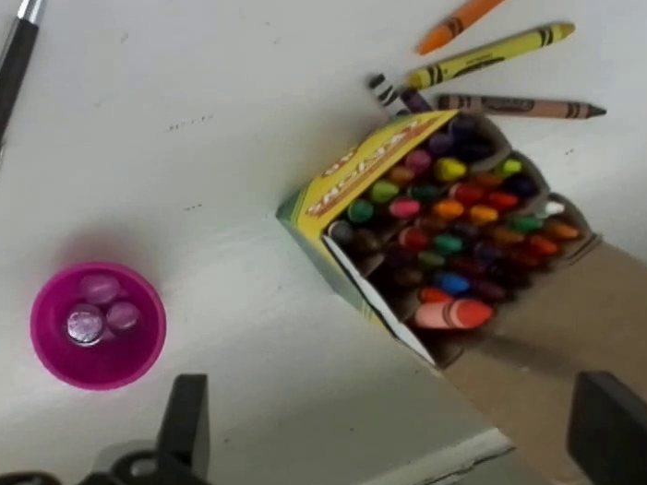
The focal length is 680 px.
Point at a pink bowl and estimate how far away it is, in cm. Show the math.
Position in the image: (107, 365)
Edges: (30, 326), (165, 326)
Size in the image = 165 - 30 = 135 px
Physical size ≈ 5.9 cm
Distance = focal length × physical size / size in the image = 680 × 5.9 / 135 = 29.7 cm
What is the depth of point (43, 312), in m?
0.30
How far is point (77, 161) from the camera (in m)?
0.32
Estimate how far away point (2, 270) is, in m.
0.32
